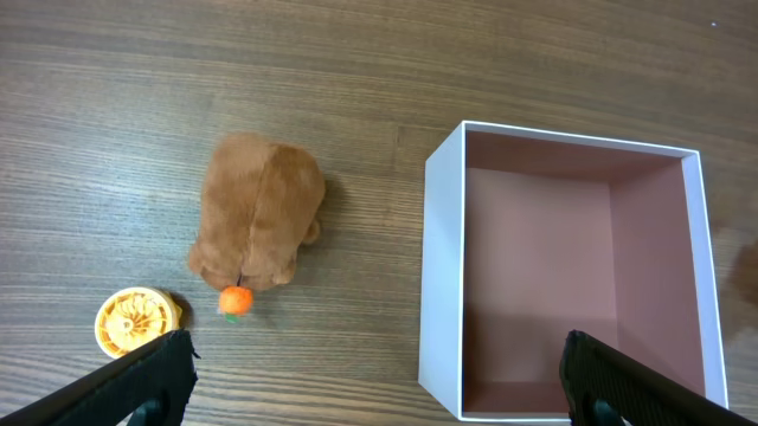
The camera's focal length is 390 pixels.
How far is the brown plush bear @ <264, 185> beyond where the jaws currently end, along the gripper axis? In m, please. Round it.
0.15m.
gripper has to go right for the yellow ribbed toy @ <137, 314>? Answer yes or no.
No.
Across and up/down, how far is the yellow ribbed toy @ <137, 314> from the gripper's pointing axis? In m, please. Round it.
0.17m to the left, 0.11m down.
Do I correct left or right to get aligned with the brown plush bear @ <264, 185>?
Left.
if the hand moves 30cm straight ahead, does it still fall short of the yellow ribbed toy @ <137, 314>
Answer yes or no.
No.
